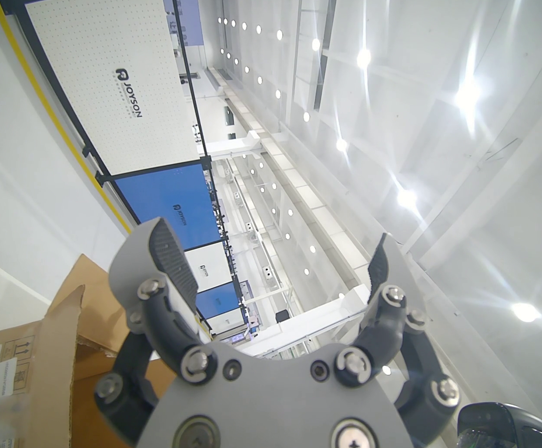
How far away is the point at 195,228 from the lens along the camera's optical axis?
3.024 metres

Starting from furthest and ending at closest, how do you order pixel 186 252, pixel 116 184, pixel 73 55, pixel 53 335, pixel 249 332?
pixel 249 332, pixel 186 252, pixel 116 184, pixel 73 55, pixel 53 335

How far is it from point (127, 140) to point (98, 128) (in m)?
0.238

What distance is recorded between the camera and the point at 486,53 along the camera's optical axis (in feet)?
8.880

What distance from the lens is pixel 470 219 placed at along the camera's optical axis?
3722 millimetres

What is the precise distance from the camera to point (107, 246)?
1.986m

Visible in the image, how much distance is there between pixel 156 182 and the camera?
237.2 cm

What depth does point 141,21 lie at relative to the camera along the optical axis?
1457 millimetres

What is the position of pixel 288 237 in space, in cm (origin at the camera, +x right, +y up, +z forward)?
(68.1, -51.4, 807.0)

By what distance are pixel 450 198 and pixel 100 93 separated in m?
5.628

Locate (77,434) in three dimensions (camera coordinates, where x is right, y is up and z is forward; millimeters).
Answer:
(-419, -452, 399)

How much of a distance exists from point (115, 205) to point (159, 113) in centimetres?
115.1

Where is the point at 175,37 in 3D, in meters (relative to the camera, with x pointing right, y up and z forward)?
(-0.789, 1.521, 1.620)

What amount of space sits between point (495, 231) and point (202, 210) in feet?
16.433

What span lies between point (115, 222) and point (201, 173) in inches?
42.23

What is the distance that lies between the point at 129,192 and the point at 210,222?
106.7 centimetres

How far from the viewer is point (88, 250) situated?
1683 millimetres

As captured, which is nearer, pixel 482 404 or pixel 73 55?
pixel 482 404

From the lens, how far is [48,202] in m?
1.377

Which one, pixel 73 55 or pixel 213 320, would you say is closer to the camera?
pixel 73 55

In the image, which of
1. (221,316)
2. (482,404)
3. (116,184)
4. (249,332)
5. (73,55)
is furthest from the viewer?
(249,332)

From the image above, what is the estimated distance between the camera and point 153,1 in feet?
4.607
